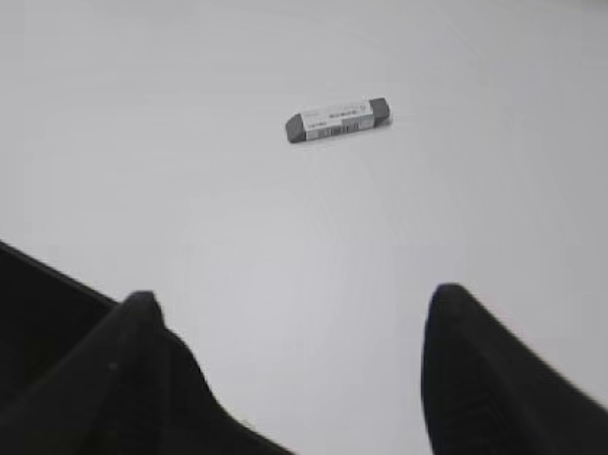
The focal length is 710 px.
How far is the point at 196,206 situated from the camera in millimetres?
417

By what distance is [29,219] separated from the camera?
0.417 metres

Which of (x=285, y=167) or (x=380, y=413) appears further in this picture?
(x=285, y=167)

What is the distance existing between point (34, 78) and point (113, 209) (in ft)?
0.401

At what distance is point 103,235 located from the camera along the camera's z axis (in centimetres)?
41.0

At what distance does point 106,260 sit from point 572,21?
34.3 cm

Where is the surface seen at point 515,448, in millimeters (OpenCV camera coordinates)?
(23, 24, 80)

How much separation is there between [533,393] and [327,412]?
11.03 inches

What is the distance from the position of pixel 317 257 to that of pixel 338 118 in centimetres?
9.2

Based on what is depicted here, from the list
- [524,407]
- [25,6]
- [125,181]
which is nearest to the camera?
[524,407]

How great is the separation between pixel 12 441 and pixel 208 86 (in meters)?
0.403

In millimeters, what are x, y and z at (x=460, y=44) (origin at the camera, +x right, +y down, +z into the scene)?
(105, -123, 473)

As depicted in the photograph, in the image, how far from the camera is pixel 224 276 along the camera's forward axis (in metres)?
0.394

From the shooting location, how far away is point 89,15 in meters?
0.497

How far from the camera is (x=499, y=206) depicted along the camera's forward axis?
41.0 centimetres

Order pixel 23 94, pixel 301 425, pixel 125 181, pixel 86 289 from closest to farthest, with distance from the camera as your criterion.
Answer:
pixel 301 425 → pixel 86 289 → pixel 125 181 → pixel 23 94

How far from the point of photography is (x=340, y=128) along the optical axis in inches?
17.03

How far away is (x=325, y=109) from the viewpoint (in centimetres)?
43.6

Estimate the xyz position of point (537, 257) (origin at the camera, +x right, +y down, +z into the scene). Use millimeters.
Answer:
(128, 16, 393)

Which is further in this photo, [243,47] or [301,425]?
[243,47]

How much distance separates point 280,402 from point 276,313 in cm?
4.7

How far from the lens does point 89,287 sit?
395 mm

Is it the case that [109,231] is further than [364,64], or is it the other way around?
[364,64]
